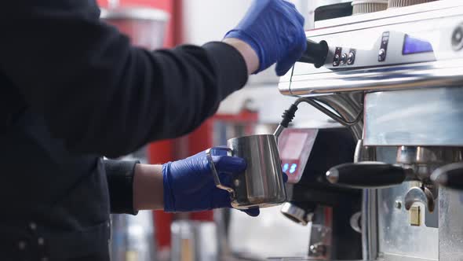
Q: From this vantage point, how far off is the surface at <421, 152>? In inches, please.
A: 55.3 inches
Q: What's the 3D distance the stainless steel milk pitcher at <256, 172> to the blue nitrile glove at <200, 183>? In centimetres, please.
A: 16.5 centimetres
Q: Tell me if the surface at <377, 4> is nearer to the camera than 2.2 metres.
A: yes
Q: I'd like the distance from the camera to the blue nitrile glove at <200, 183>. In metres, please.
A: 1.659 metres
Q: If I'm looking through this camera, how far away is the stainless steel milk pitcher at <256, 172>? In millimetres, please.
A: 1521 millimetres
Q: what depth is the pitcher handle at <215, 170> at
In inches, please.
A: 60.1 inches
